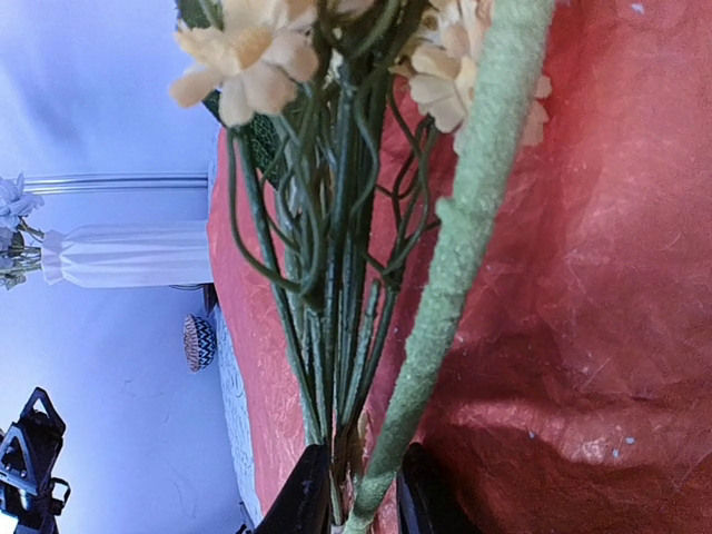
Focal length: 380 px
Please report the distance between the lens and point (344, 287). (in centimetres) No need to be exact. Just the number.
7
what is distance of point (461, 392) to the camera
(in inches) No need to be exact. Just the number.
3
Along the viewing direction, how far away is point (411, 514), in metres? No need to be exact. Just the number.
0.06
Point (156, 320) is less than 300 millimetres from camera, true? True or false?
False
